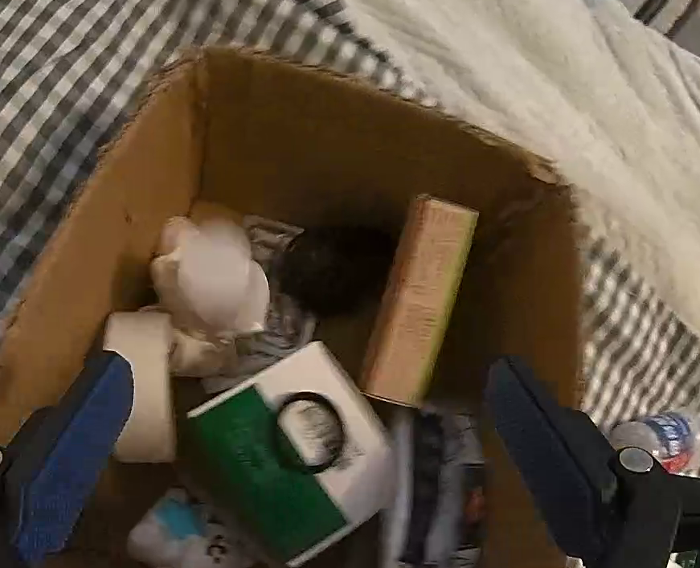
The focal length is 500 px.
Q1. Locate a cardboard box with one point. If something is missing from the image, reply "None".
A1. (x=168, y=188)

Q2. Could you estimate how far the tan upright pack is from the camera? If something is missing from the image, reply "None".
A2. Approx. 24.1 cm.

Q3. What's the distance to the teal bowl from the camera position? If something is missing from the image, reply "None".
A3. None

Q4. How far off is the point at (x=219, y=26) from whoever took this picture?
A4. Approx. 29.9 cm.

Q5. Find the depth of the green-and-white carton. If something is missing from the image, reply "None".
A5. Approx. 21.3 cm.

